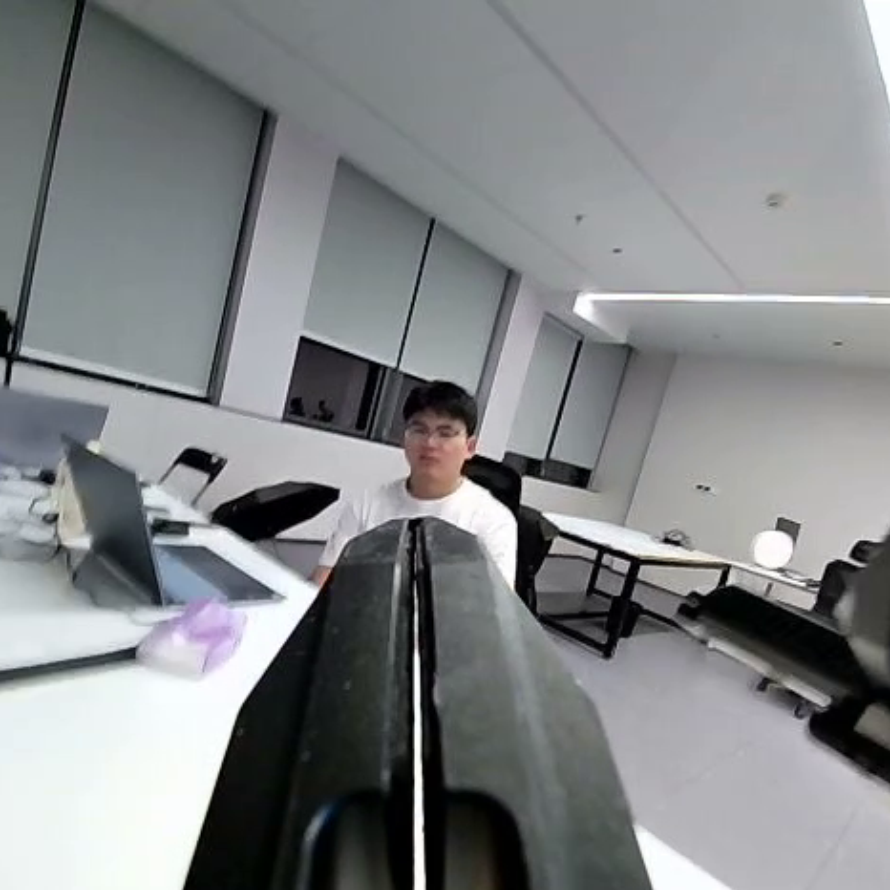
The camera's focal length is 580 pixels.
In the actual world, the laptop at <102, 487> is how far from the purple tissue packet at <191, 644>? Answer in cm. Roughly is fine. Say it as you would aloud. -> Thirty-eight centimetres.
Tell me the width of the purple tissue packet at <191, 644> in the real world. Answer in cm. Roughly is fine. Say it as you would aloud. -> Eight centimetres.
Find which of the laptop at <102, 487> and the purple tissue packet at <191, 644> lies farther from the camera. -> The laptop.
